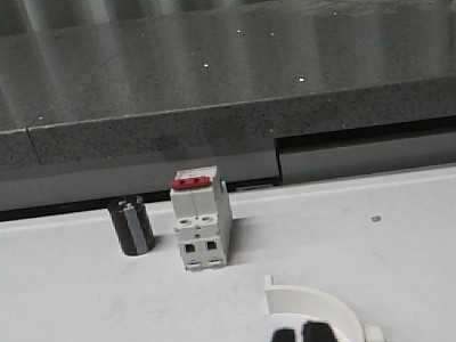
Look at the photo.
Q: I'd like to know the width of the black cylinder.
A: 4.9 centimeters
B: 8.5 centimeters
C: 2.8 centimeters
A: C
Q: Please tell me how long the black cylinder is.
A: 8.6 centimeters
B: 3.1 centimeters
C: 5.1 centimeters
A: C
